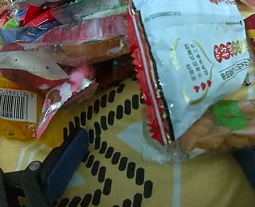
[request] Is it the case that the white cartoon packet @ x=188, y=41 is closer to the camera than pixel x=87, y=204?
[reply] Yes.
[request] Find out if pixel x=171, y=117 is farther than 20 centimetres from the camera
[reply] No.
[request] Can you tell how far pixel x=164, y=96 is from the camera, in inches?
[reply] 2.7 inches.
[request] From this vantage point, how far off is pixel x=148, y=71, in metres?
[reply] 0.068 metres.
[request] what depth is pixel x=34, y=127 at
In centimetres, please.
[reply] 12.2 centimetres.
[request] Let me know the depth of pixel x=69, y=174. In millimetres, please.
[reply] 87 millimetres.
